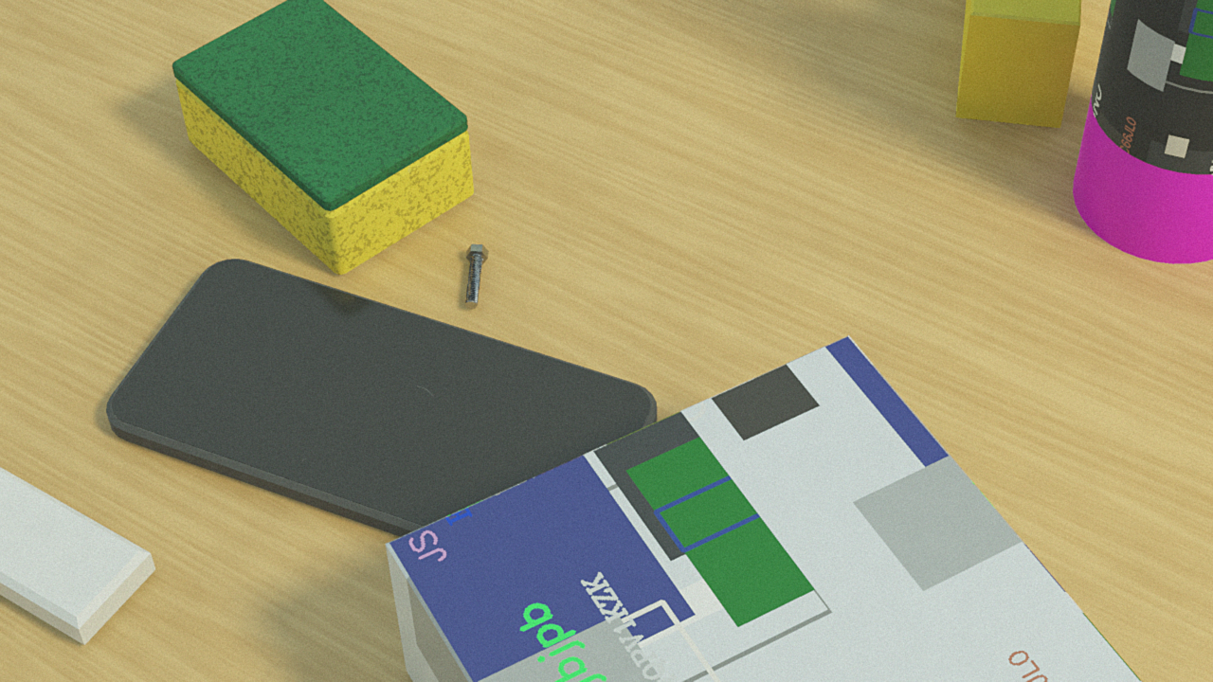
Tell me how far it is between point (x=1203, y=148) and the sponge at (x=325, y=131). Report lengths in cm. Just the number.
27

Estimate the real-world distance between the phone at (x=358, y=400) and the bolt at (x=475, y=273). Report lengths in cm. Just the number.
6

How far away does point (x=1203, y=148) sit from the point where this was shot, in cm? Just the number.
64

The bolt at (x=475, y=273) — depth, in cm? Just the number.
67

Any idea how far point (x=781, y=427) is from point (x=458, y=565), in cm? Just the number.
9

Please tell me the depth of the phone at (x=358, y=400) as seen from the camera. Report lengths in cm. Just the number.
64

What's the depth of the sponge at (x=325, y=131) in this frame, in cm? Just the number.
67

